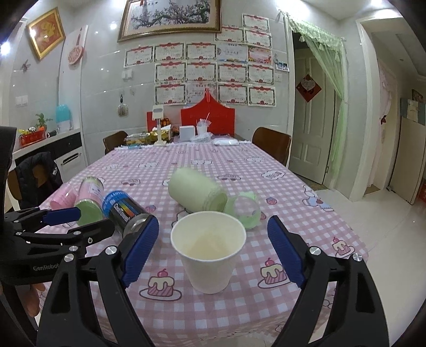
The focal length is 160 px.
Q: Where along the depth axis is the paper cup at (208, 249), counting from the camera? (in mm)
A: Its depth is about 185 mm.
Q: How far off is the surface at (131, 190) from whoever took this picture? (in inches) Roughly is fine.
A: 16 in, roughly.
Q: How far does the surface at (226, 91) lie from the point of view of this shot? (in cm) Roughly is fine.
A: It's about 130 cm away.
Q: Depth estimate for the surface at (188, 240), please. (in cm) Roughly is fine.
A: Around 17 cm.
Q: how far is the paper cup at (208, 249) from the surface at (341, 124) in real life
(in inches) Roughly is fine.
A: Close to 86 in.
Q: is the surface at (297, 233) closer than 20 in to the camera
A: yes
